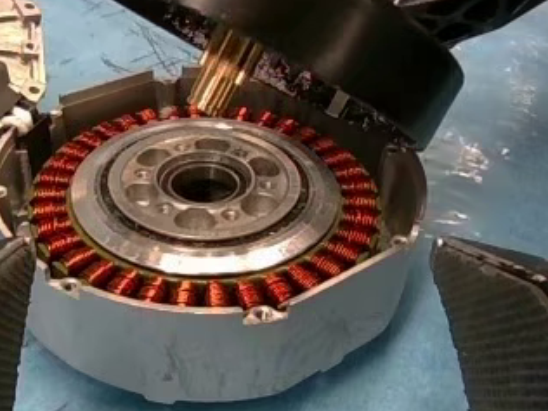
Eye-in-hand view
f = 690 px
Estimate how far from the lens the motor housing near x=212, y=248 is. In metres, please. 0.132
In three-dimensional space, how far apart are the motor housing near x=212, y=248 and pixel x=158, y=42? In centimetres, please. 15.1
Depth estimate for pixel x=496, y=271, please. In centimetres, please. 8.8
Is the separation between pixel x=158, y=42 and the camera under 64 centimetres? yes
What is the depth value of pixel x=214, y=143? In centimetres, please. 16.3
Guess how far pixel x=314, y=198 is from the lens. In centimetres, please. 14.9
